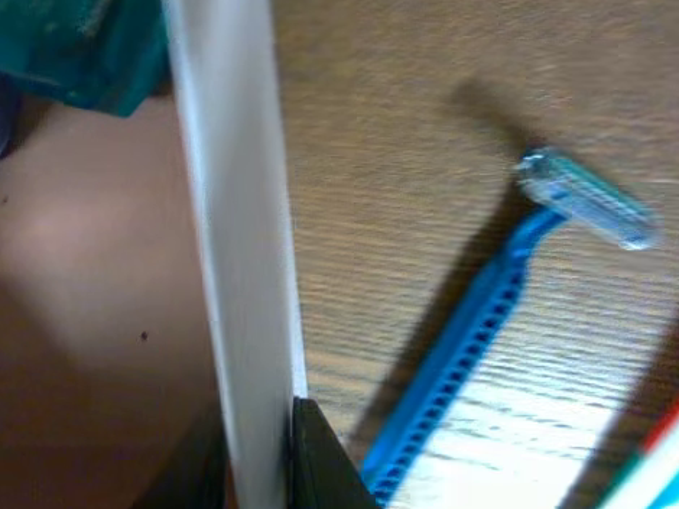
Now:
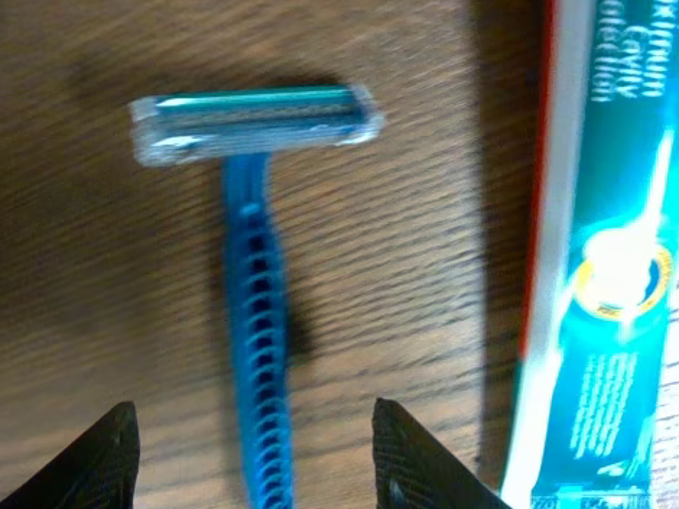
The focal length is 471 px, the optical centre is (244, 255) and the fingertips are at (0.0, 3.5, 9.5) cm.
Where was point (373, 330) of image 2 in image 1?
[533, 382]
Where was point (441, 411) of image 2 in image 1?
[546, 467]
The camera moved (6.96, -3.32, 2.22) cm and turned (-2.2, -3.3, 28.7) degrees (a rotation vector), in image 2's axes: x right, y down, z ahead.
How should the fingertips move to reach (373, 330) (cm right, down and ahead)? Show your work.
Match in image 1: (533, 382)
Lens distortion: small
Without the rotation = (533, 382) rotated by (2.2, 3.3, -28.7) degrees = (592, 202)
Disparity in x = 592 − 373 = 219 px
Pixels from centre = 592 − 244 = 348 px
Depth = (focal length × move right − pixels from centre × move ahead) / disparity = (471 × 6.96 − 348 × 2.22) / 219 = (3278.16 − 772.56) / 219 = 2505.6 / 219 = 11.4 cm
Right of the camera = (x − centre x) × depth / focal length = (373 − 244) × 11.4 / 471 = 3.1 cm
Down from the camera = (y − centre y) × depth / focal length = (330 − 255) × 11.4 / 471 = 1.8 cm
From the fingertips = (right, down, depth) − fingertips = (3.1, 1.8, 11.4) − (0.0, 3.5, 9.5) = (3.1, -1.7, 1.9) cm
Between the fingers? no
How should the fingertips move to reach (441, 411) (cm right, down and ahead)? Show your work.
Match in image 1: (546, 467)
Lens distortion: small
Without the rotation = (546, 467) rotated by (2.2, 3.3, -28.7) degrees = (645, 273)
Disparity in x = 645 − 441 = 204 px
Pixels from centre = 645 − 244 = 401 px
Depth = (focal length × move right − pixels from centre × move ahead) / disparity = (471 × 6.96 − 401 × 2.22) / 204 = (3278.16 − 890.22) / 204 = 2387.94 / 204 = 11.7 cm
Right of the camera = (x − centre x) × depth / focal length = (441 − 244) × 11.7 / 471 = 4.9 cm
Down from the camera = (y − centre y) × depth / focal length = (411 − 255) × 11.7 / 471 = 3.9 cm
From the fingertips = (right, down, depth) − fingertips = (4.9, 3.9, 11.7) − (0.0, 3.5, 9.5) = (4.9, 0.4, 2.2) cm
Between the fingers? no
